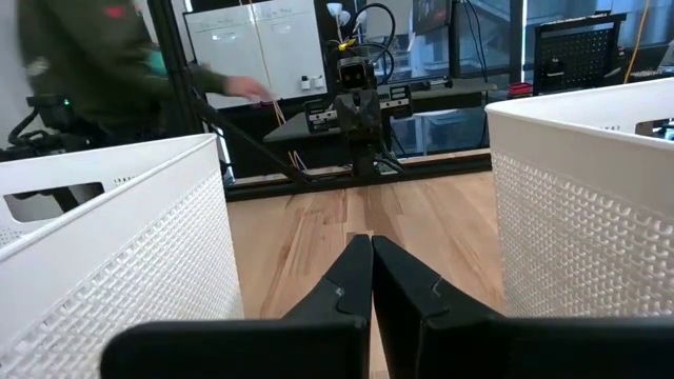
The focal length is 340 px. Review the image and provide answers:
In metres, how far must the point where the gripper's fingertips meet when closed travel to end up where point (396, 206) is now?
0.544

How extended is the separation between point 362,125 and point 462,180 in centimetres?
29.1

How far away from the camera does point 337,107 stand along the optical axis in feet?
1.874

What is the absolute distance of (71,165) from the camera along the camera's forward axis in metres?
0.265

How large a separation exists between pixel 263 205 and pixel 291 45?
9.415 ft

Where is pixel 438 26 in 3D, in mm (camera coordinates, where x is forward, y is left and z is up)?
(1130, -325, 545)

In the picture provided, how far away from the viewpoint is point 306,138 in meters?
1.163

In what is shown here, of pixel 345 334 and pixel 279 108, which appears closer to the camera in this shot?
pixel 345 334

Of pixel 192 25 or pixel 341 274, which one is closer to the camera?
pixel 341 274

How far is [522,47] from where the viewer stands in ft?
10.590

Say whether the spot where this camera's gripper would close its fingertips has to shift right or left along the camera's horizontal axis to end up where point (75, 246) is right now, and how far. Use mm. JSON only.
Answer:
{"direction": "left", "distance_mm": 112}

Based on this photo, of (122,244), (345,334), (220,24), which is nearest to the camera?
(345,334)

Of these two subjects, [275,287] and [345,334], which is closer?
[345,334]

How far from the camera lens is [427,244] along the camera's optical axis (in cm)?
49.8

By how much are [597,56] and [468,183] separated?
1.951m

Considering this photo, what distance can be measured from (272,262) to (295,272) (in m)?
0.052

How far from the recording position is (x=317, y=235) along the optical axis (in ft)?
1.897

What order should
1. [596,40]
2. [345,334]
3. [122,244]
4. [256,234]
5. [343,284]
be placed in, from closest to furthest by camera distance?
[345,334]
[343,284]
[122,244]
[256,234]
[596,40]

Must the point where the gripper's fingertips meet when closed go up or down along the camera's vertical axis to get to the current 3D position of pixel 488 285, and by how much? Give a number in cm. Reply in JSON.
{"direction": "down", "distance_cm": 9.2}

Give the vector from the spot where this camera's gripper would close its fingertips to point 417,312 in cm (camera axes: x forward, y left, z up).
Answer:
(-4.8, -0.3, -0.3)

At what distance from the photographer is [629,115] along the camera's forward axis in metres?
0.235

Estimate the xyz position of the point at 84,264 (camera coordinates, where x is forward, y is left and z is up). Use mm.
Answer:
(134, 102, -30)

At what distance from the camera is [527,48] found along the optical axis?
126.94 inches

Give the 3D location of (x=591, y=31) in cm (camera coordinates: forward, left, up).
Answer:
(194.4, -144.0, 91.8)

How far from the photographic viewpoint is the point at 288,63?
10.769 ft

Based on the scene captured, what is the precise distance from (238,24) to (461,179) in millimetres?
3172

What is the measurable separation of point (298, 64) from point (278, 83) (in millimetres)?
268
